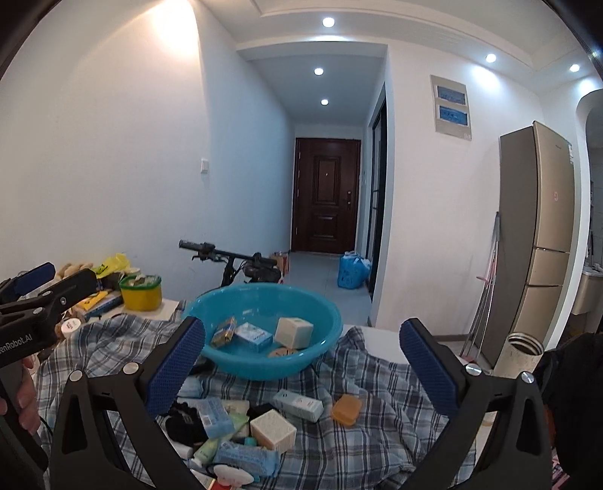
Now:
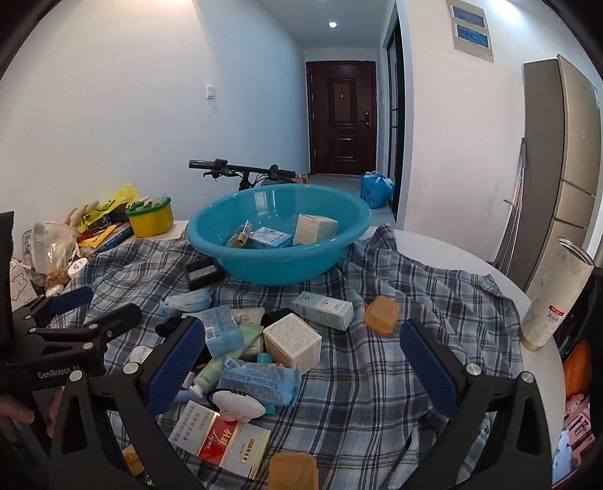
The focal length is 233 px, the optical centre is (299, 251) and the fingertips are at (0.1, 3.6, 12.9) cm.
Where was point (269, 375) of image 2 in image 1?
[256, 454]
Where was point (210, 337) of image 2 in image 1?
[208, 424]
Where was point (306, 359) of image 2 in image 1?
[284, 444]
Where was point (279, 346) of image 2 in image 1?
[262, 434]
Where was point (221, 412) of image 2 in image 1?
[218, 479]
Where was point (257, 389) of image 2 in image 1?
[247, 465]
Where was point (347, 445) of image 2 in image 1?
out of view
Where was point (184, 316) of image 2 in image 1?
[180, 400]
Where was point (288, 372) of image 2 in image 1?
[270, 453]
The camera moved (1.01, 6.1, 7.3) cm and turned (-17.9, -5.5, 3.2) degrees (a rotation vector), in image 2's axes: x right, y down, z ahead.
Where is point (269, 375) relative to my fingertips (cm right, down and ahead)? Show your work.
In image 1: (256, 454)
Lens distortion: too large to triangulate
Estimated depth ~ 19.6 cm
Right of the camera ~ -2.8 cm
Down from the camera ~ 11.6 cm
Offset = (right, down, depth) - fingertips = (-2.8, 11.6, 19.6) - (0.1, 3.6, 12.9) = (-2.9, 8.0, 6.7) cm
If I closed now, would that point be between the fingertips? no
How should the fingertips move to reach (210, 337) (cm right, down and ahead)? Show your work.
In image 1: (208, 424)
Lens distortion: too large to triangulate
Estimated depth ~ 22.6 cm
Right of the camera ~ -9.6 cm
Down from the camera ~ 9.3 cm
Offset = (right, down, depth) - fingertips = (-9.6, 9.3, 22.6) - (0.1, 3.6, 12.9) = (-9.7, 5.7, 9.7) cm
If I closed now, would that point be between the fingertips? no
